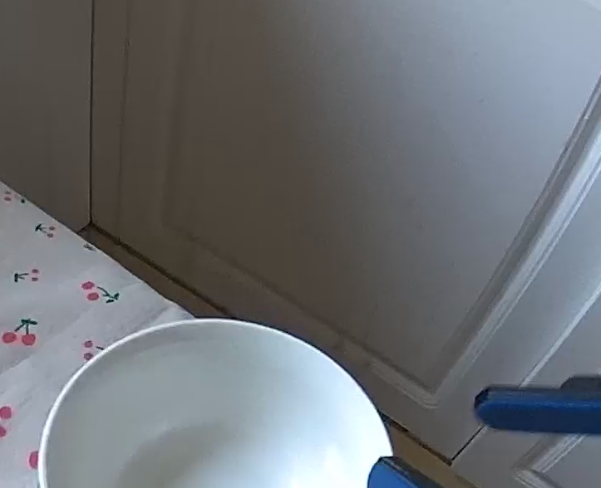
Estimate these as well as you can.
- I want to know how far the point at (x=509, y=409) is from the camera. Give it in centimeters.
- Close to 18.6 centimeters.
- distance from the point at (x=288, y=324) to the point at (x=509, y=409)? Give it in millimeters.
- My estimate is 652 millimeters.
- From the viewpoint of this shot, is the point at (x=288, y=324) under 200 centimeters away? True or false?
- true
